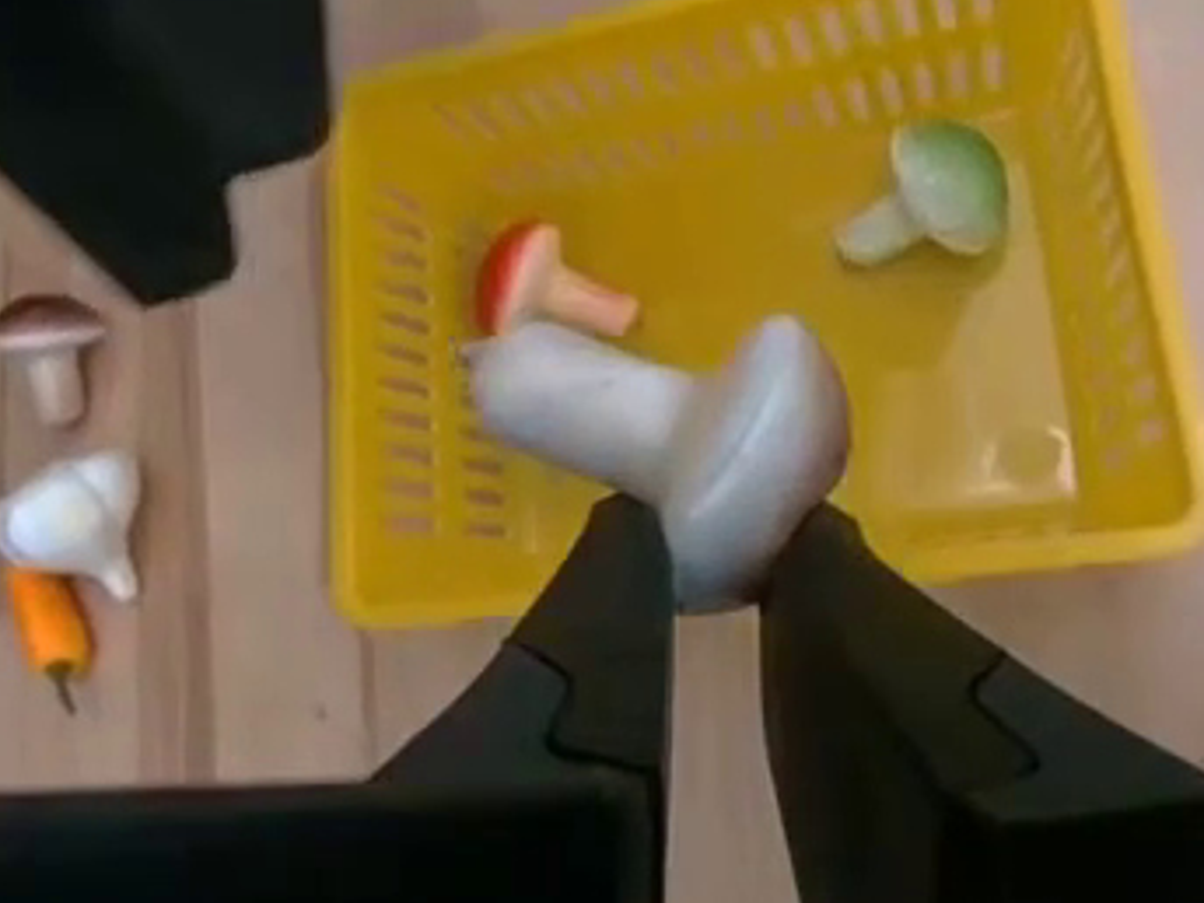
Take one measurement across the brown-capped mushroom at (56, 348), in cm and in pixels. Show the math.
True size ≈ 2.9 cm
Endpoints: (24, 298), (83, 389)
Apparent size = √((83 − 24)² + (389 − 298)²) = 108 px
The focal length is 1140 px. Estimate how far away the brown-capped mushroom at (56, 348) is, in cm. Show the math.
Distance = focal length × true size / apparent size = 1140 × 2.9 / 108 = 30.6 cm
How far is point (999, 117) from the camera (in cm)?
24.2
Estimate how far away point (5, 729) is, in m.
0.308
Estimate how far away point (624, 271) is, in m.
0.267
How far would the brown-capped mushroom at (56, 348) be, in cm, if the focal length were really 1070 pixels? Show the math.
Distance = focal length × true size / apparent size = 1070 × 2.9 / 108 = 28.7 cm
